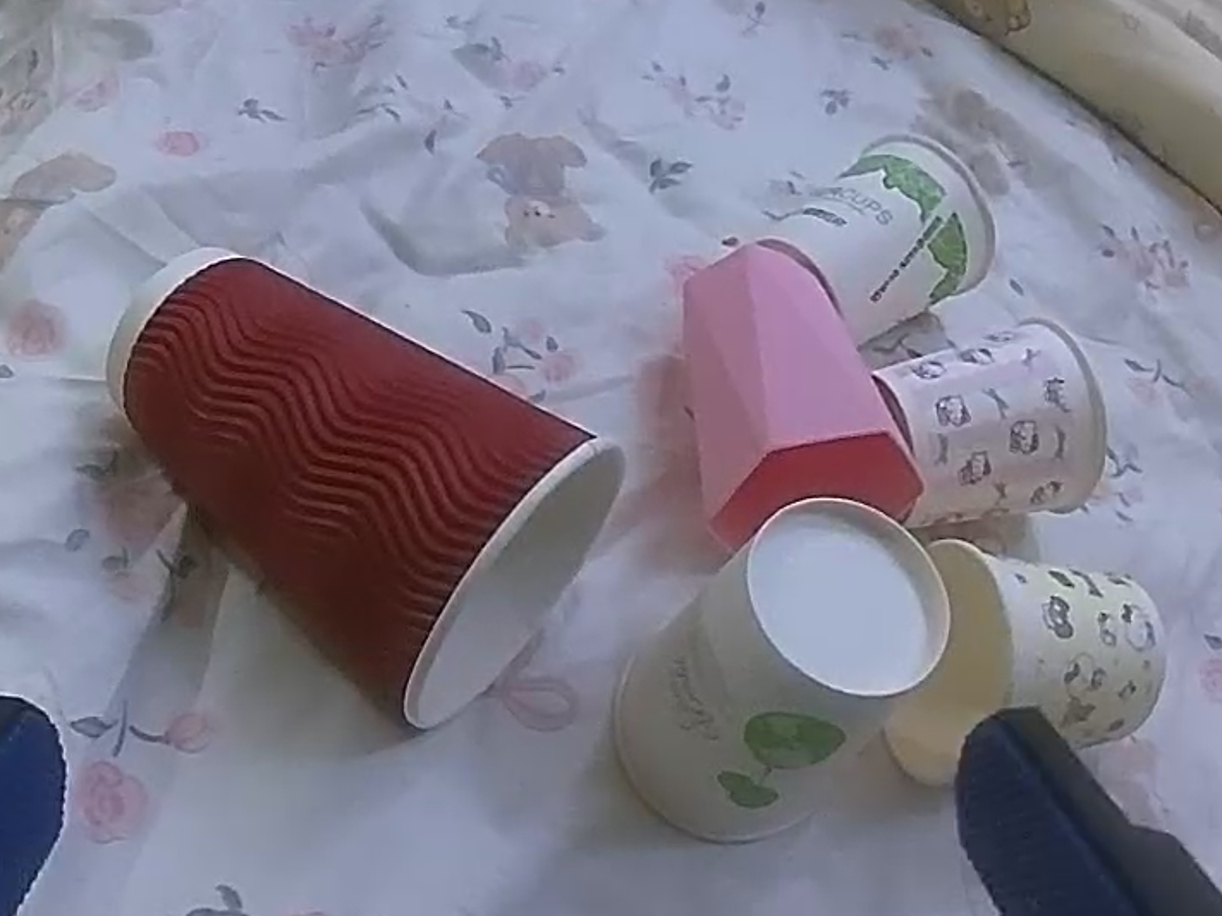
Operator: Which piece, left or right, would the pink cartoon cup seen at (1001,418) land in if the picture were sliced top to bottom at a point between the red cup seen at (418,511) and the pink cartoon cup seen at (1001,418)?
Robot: right
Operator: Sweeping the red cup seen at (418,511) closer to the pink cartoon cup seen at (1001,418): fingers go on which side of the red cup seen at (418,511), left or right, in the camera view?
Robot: left
